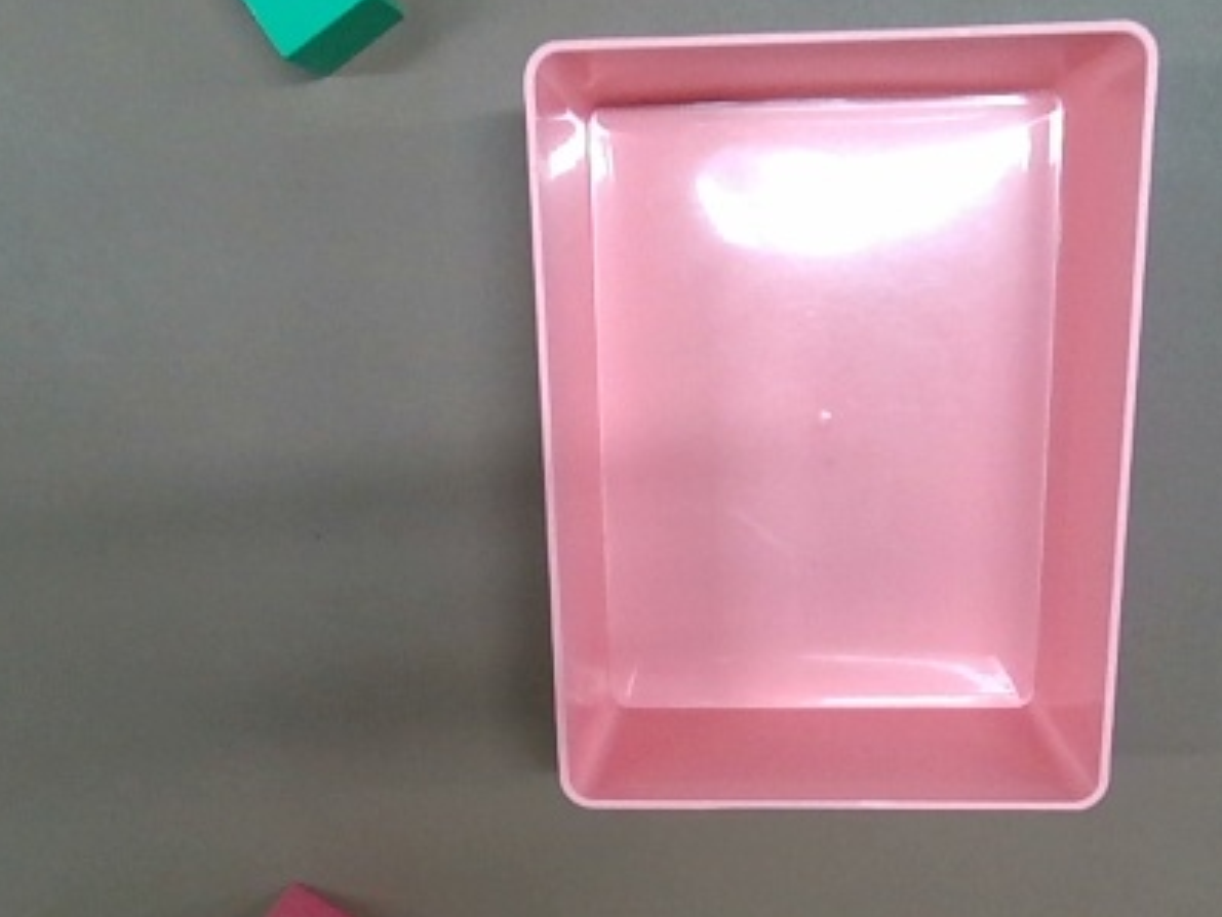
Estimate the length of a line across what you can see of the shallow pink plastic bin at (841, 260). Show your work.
Physical size ≈ 32.4 cm
Edge pixels: (841, 35), (841, 804)
Apparent size = 804 - 35 = 769 px
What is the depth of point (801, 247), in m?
0.564
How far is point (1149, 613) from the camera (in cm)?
60.0
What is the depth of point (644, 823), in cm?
64.9
